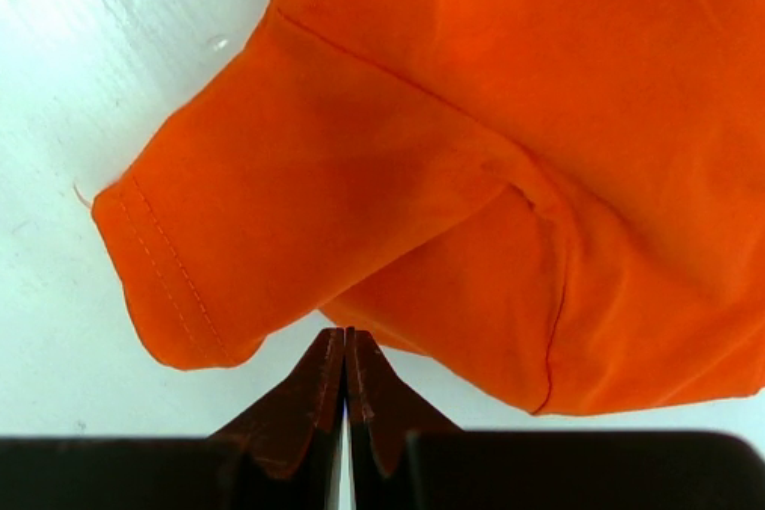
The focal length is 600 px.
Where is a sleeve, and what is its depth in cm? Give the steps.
Position in the image: (310, 166)
Opposite edges: (153, 352), (403, 80)
Size in pixels = sqrt((403 - 153)^2 + (352 - 80)^2) = 369 px
Physical size ≈ 10.0 cm
Distance from the camera = focal length * physical size / size in pixels = 600 * 10.0 / 369 = 16.3 cm
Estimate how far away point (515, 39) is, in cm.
15.1
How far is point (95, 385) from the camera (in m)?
0.206
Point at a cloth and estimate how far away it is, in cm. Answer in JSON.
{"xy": [518, 133], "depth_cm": 16.1}
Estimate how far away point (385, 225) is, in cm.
16.4
